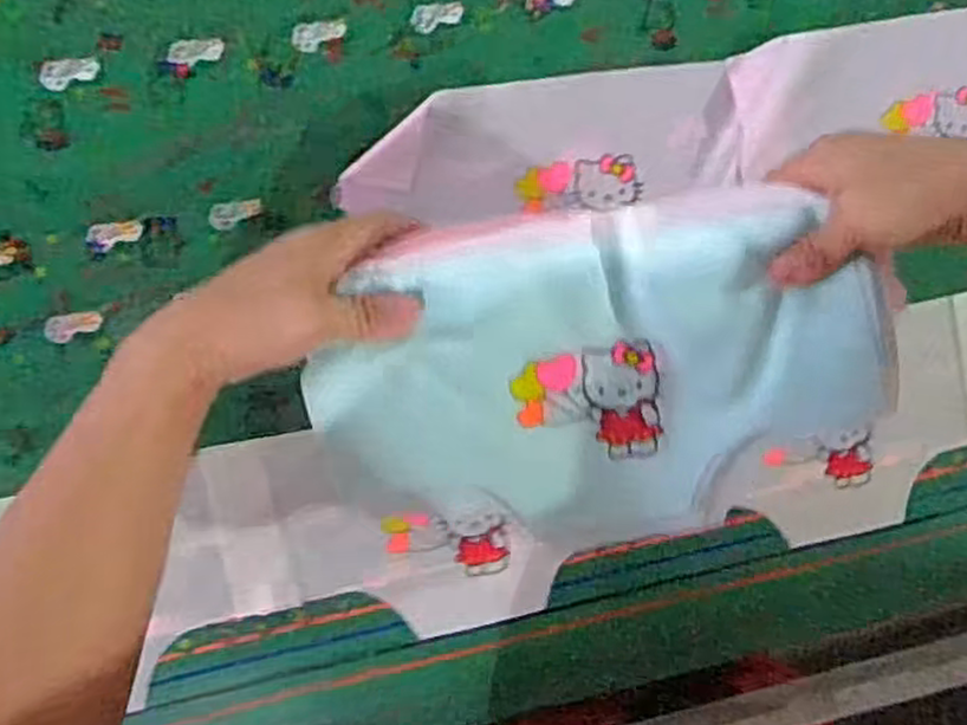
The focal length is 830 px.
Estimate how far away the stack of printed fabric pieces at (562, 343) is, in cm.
44.6
